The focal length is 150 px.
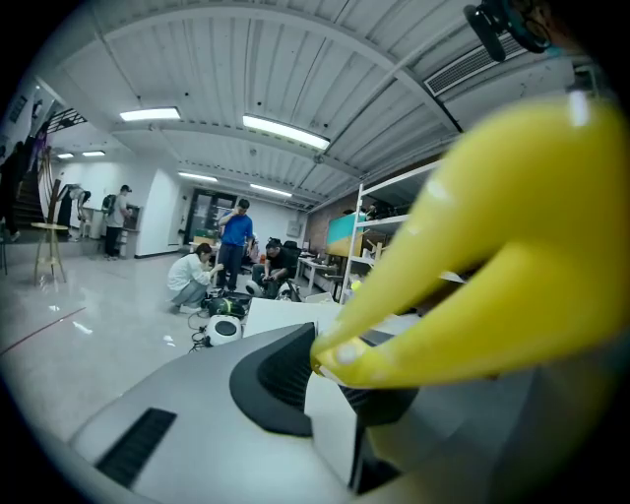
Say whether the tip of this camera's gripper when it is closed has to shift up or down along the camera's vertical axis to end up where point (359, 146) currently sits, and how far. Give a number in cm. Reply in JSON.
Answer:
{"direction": "up", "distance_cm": 178.9}

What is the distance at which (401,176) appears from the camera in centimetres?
122.7

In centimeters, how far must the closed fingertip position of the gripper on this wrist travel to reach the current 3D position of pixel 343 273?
281.7

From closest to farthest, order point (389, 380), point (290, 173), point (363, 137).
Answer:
1. point (389, 380)
2. point (363, 137)
3. point (290, 173)

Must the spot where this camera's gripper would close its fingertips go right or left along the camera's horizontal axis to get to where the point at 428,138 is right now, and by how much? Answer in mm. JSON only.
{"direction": "right", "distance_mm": 1576}

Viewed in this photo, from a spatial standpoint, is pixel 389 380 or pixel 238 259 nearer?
pixel 389 380

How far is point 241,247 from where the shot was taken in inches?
90.56

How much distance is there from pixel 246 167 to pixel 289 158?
142.4 centimetres

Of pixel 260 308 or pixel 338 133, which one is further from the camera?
pixel 338 133

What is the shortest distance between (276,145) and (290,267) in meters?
2.250

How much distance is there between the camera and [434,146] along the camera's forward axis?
1290 mm

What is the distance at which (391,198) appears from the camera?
1718 mm

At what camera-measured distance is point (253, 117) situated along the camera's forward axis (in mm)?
1379

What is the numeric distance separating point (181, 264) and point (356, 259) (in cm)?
202.1

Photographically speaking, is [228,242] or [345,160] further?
[345,160]

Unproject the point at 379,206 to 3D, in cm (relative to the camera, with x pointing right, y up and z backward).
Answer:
(67.8, 46.9, -151.7)

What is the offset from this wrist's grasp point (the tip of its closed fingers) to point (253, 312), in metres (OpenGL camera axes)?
(-0.225, -0.163, -0.352)

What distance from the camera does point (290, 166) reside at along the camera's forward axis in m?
3.223

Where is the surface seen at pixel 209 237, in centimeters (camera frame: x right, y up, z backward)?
(-190.7, 20.3, -228.6)

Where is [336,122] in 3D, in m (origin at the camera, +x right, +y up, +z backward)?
(0.271, 1.814, -1.736)

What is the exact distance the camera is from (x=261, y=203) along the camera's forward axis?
4.630 metres

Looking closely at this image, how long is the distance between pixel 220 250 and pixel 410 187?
2761 millimetres

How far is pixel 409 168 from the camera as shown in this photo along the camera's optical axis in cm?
187.3

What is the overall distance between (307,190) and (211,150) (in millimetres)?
2896

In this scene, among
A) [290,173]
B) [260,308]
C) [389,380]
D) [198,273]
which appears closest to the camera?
[389,380]

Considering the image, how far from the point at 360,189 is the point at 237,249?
2065 mm

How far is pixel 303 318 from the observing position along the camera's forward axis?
0.508m
